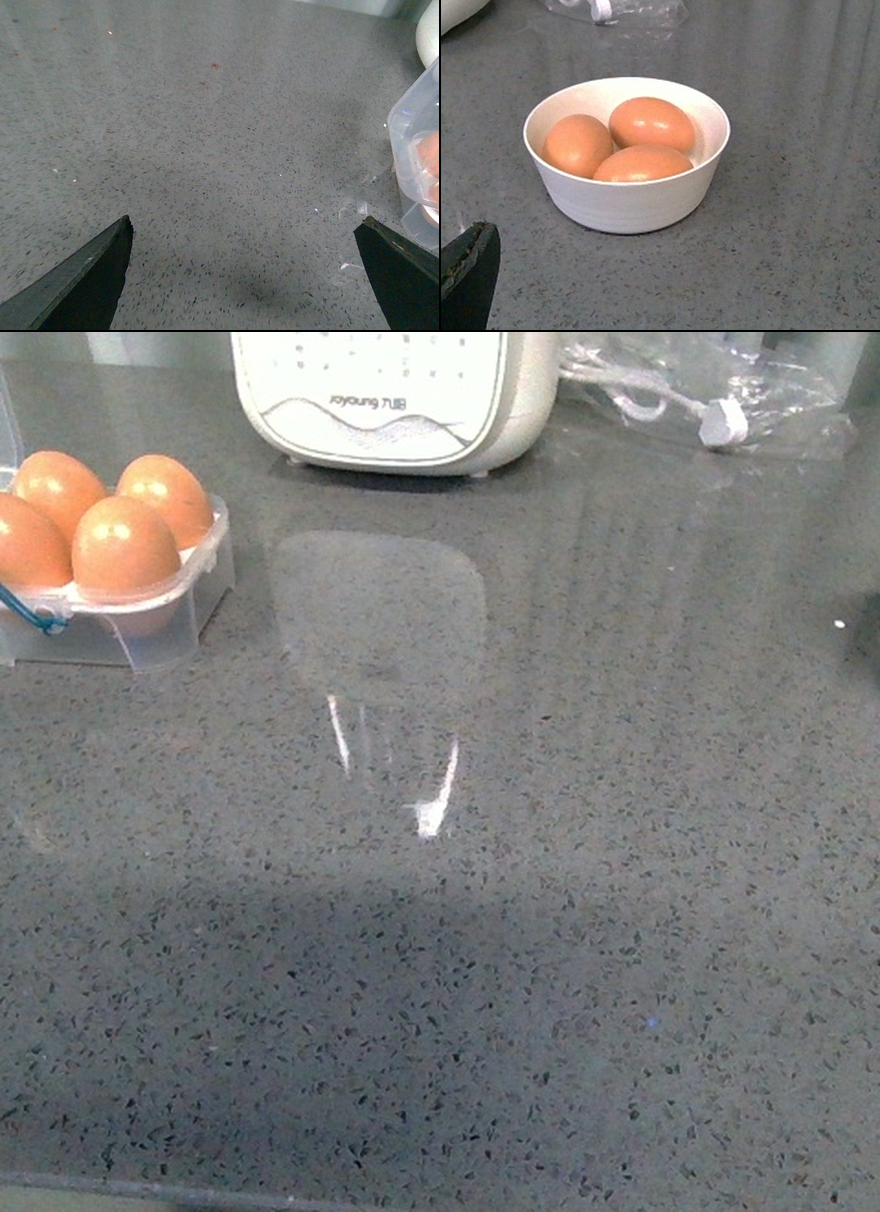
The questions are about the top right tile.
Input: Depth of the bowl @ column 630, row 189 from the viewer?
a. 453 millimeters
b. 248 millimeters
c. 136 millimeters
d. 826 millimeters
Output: b
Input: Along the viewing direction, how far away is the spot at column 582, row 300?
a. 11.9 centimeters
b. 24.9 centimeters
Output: b
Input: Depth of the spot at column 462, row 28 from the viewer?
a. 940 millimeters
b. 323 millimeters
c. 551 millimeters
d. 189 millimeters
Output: c
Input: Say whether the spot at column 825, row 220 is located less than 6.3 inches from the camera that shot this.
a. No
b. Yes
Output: a
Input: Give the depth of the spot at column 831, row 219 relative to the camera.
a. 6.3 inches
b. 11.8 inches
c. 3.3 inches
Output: b
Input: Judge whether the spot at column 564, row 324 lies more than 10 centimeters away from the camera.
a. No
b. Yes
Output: b
